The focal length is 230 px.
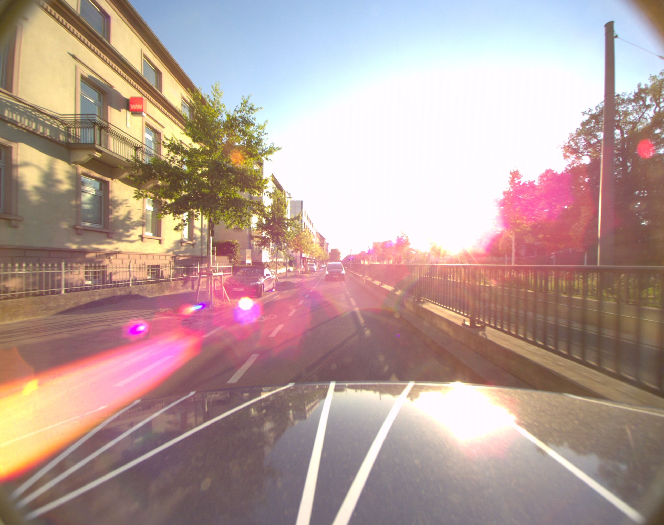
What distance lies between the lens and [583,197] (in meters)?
30.2

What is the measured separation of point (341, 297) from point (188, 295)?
718 centimetres

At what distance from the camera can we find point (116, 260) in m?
10.0

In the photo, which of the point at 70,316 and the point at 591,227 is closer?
the point at 70,316

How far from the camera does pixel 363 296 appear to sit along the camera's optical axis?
11.1m

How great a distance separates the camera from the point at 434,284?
527 cm

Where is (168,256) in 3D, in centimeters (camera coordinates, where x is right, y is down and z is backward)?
(-930, -51, -1313)

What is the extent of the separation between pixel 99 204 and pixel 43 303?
537cm

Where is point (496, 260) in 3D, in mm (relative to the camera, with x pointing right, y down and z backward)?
(40659, -1129, -58077)

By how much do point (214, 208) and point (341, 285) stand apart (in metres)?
11.2

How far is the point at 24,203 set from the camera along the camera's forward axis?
706cm

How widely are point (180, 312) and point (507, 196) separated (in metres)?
15.8

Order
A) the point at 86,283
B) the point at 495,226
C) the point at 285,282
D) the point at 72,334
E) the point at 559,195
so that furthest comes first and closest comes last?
the point at 559,195
the point at 285,282
the point at 495,226
the point at 86,283
the point at 72,334

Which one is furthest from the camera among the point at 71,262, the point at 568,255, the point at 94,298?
the point at 568,255

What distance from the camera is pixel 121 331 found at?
5.50 meters

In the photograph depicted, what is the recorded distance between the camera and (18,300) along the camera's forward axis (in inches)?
247

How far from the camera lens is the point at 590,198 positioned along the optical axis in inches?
1118

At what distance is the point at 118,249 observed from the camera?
1016cm

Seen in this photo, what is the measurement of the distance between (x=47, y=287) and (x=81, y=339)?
4.98m

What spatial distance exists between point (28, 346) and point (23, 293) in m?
4.49

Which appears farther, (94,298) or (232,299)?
(232,299)

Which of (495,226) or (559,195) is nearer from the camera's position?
(495,226)

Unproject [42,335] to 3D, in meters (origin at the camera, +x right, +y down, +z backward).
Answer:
(-6.28, 1.51, -5.04)
